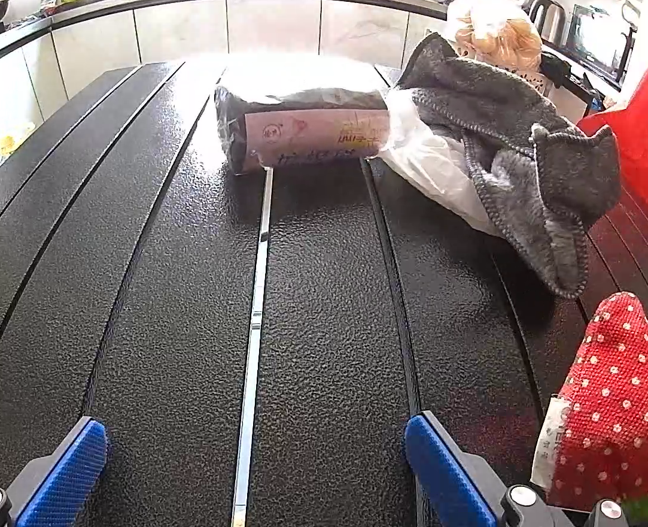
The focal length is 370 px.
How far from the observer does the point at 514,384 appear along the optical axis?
13.5cm

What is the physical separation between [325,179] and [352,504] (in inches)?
6.77

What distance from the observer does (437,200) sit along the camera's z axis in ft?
0.67

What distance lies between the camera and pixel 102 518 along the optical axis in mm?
78

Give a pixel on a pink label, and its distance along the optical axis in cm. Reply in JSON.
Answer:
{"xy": [302, 127], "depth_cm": 18.4}

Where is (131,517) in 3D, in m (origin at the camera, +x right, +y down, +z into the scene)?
(-0.056, 0.077, 0.081)

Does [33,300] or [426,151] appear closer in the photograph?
[33,300]

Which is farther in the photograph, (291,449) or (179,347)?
(179,347)

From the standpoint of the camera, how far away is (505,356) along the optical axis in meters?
0.14

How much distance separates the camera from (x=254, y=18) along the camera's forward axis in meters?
1.32

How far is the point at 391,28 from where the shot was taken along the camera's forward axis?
4.667 feet

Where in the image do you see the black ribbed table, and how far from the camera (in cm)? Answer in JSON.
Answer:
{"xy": [171, 290], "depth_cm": 14.5}

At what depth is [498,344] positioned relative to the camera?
148 mm

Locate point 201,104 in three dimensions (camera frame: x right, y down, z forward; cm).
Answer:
(-9.9, -14.2, 28.8)

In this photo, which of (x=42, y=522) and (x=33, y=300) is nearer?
(x=42, y=522)

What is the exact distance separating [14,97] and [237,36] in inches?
37.34

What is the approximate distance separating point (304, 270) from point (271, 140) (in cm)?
7.1

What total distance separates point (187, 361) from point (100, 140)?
0.707ft

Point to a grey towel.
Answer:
[531, 157]

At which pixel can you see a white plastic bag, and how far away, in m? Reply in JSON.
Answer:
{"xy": [428, 157], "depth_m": 0.203}

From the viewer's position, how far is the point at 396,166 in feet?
0.70
